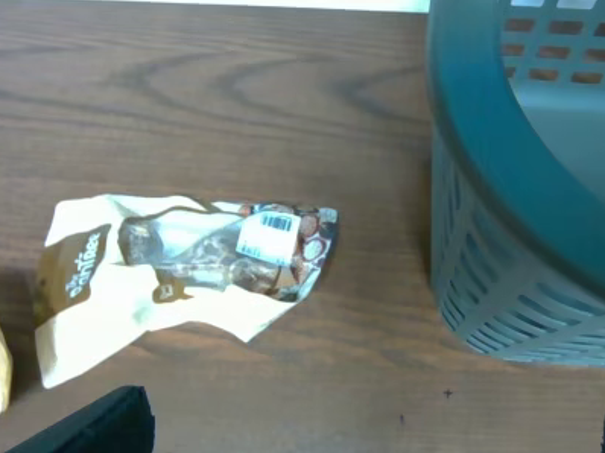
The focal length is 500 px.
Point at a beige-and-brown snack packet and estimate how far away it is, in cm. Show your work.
Position in the image: (157, 263)
Endpoints: (36, 297), (328, 250)
Size in the image = √((328 − 36)² + (297 − 250)²) = 296 px
Real size ≈ 21.2 cm
Depth = focal length × real size / size in the image = 500 × 21.2 / 296 = 35.8 cm
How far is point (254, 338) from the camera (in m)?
0.37
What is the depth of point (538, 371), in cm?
36.4
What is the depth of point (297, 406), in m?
0.35
